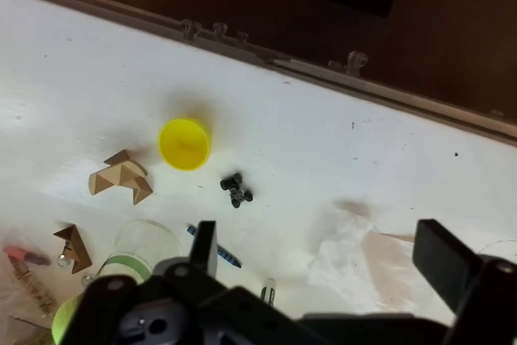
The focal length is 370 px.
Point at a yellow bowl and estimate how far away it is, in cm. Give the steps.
Location: (184, 136)
Edges: (158, 144), (210, 144)
Span in pixels = 210 - 158 = 52 px
Actual span ≈ 5.9 cm
Depth = focal length * actual span / span in pixels = 370 * 5.9 / 52 = 42.0 cm
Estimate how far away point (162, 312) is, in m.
0.112
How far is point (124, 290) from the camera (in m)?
0.105
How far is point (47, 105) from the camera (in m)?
0.447
